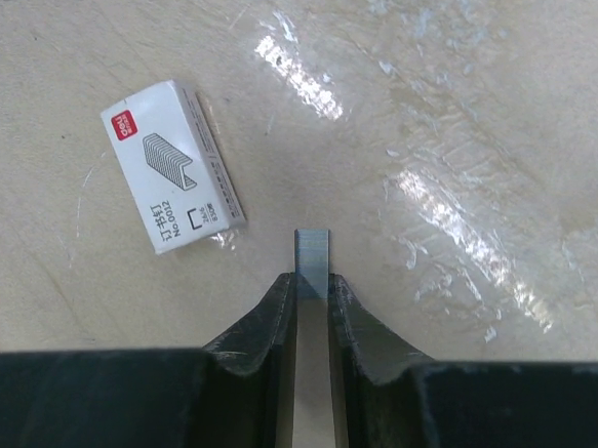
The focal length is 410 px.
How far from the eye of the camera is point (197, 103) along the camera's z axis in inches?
5.86

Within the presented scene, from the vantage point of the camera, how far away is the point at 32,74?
162mm

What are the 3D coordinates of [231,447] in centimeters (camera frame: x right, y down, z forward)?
(-0.8, 2.8, 5.0)

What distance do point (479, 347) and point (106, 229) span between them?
15.1 centimetres

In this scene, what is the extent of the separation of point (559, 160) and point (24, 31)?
8.06 inches

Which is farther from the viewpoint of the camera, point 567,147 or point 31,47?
point 31,47

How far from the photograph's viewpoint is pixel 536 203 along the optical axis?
0.139 metres

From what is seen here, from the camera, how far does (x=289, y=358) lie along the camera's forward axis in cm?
9.7

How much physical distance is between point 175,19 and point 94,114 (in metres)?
0.048

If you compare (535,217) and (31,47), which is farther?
(31,47)

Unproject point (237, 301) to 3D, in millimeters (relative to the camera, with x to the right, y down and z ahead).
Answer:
(-24, 30, 158)

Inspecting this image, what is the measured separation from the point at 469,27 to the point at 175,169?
0.112m

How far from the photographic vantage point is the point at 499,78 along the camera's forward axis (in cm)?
13.7

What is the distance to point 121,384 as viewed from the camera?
3.3cm

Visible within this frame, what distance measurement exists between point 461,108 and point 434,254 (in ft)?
0.173

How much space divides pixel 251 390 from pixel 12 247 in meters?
0.167

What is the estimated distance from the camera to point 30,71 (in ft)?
0.530

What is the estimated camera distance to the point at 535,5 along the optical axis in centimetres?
13.4

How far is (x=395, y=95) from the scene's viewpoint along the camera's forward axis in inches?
5.62

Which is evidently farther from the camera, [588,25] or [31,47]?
[31,47]

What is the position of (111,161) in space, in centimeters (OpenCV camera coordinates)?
(-7.3, -2.4, 16.0)
